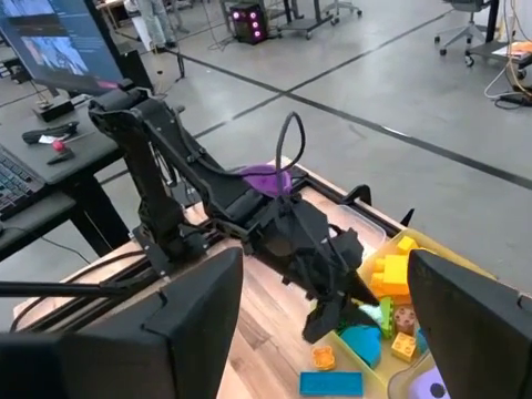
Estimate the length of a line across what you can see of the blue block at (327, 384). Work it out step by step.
Real size ≈ 9.6 cm
Edges: (299, 384), (362, 384)
Size in the image = 362 − 299 = 63 px
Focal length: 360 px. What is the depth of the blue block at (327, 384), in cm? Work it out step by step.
Distance from the camera = focal length × real size / size in the image = 360 × 9.6 / 63 = 54.9 cm
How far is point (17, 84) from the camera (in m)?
4.160
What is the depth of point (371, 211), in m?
0.818
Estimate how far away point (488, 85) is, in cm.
306.2
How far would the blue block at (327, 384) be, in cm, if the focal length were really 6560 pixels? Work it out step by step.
Distance from the camera = focal length × real size / size in the image = 6560 × 9.6 / 63 = 999.6 cm
